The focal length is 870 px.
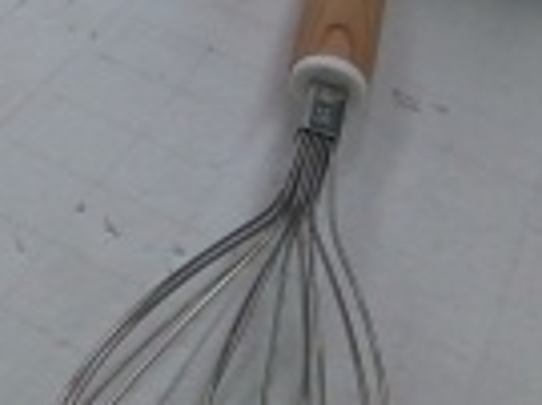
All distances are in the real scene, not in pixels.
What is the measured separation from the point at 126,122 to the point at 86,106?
12 mm

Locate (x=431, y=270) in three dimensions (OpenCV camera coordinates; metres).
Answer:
(0.037, 0.015, 0.208)

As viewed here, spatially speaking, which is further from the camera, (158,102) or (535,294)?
(158,102)

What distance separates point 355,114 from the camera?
23.8 centimetres

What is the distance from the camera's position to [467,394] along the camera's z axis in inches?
7.43

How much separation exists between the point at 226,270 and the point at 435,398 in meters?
0.05

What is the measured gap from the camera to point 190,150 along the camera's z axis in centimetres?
22.0

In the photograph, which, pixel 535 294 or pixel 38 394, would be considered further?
pixel 535 294

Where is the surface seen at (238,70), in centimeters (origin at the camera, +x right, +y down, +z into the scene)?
(-0.9, -3.7, 24.2)

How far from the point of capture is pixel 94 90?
22.8 cm

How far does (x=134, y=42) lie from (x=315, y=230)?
79 mm

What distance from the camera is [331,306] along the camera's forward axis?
7.76 inches

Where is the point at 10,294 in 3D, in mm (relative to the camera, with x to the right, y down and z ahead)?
(-56, 20, 185)

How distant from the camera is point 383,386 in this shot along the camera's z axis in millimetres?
186

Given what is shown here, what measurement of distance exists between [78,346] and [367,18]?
11.8 cm

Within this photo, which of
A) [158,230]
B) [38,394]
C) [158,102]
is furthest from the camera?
[158,102]

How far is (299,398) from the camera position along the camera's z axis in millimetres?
182

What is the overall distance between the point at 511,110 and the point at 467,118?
0.047 ft

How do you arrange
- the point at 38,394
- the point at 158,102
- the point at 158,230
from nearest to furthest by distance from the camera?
the point at 38,394 < the point at 158,230 < the point at 158,102

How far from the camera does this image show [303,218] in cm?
21.1

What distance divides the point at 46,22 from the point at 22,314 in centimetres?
9.7

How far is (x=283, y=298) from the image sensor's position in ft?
0.64

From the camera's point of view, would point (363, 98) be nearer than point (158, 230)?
No
